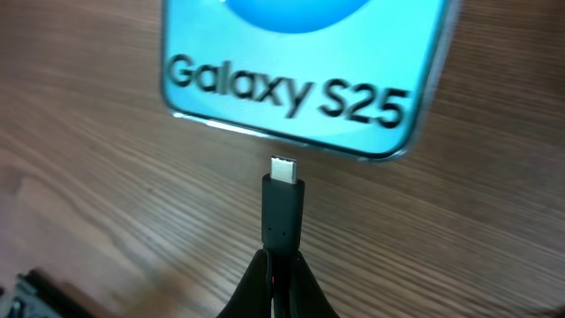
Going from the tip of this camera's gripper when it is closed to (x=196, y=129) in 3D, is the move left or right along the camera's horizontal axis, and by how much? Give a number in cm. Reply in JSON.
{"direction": "left", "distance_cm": 8.5}

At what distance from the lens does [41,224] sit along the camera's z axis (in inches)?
15.12

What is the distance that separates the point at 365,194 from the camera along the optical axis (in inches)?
9.08

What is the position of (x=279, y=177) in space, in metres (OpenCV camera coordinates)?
(0.000, 0.006, 0.083)

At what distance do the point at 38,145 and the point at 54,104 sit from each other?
0.063m

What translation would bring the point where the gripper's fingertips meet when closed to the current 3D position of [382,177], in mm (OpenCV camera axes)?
(82, -20, 131)

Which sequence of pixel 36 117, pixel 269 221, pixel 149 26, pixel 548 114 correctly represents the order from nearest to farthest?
pixel 269 221
pixel 548 114
pixel 149 26
pixel 36 117

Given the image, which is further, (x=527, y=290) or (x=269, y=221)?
(x=527, y=290)

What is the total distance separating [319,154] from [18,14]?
0.478 meters

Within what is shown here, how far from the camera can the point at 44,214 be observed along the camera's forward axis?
38.2 centimetres

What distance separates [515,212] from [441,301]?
0.270 feet

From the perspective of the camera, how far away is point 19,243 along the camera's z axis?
40.2 centimetres

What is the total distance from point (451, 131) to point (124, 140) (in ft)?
1.076

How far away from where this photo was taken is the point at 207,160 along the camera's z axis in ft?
0.940

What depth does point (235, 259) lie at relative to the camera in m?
0.275

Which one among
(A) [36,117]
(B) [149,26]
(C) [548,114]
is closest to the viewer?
(C) [548,114]

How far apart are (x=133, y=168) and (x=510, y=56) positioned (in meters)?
0.359

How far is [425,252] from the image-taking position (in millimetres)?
215

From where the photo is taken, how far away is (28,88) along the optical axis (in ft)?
1.298

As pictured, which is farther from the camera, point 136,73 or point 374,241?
point 136,73

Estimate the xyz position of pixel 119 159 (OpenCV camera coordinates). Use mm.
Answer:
(-186, 1, 331)

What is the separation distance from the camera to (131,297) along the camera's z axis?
0.324 metres

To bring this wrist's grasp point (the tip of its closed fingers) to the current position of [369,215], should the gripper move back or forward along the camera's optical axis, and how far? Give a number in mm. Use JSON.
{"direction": "forward", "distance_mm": 135}

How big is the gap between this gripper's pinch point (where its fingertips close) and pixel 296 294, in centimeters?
3.1

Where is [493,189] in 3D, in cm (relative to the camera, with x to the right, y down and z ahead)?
(15.0, 2.2, 19.9)

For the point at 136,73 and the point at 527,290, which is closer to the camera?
the point at 527,290

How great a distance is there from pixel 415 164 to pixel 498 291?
103 millimetres
